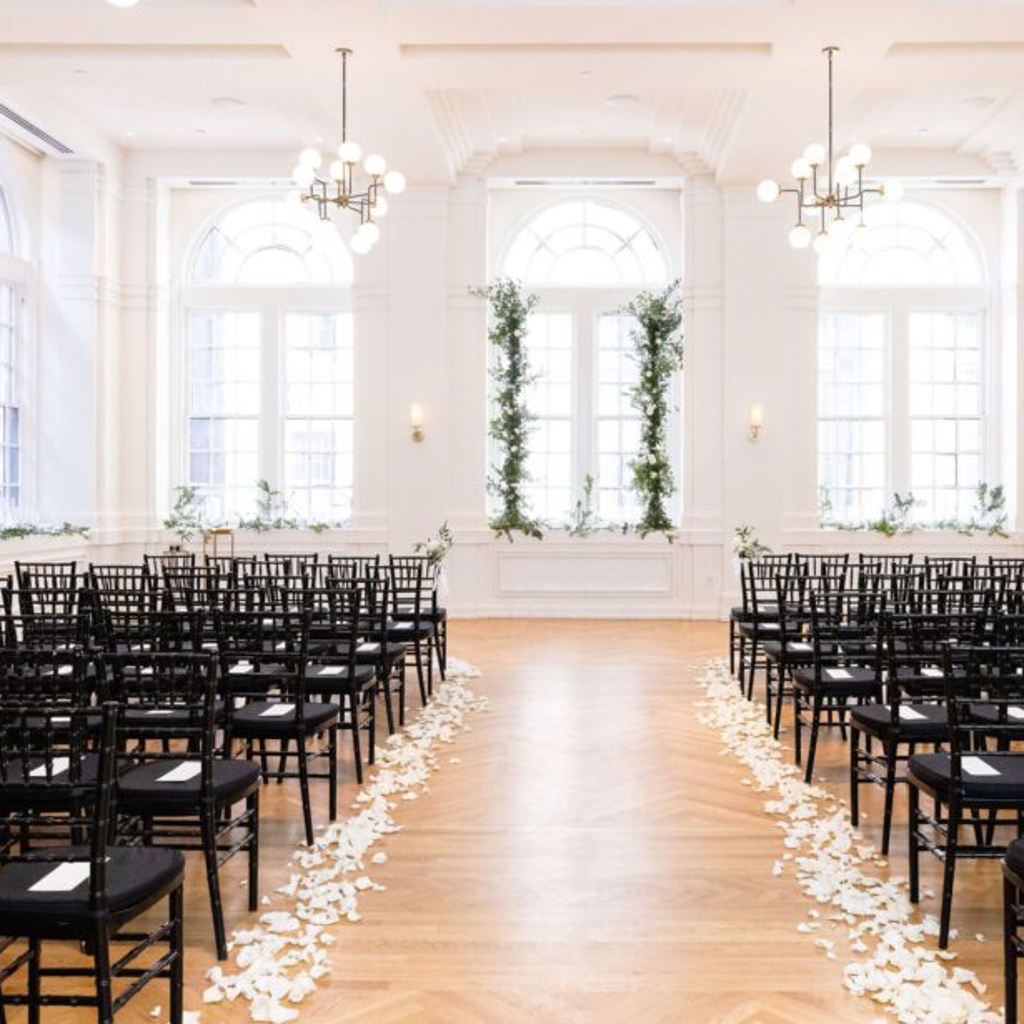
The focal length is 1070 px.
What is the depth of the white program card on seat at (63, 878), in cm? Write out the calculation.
Edges: (27, 888), (90, 864)
Real size ~ 17.3 cm
Size in the image = sqrt((90 - 27)**2 + (888 - 864)**2) = 67 px
Depth = focal length * real size / size in the image = 1070 * 17.3 / 67 = 276.3 cm
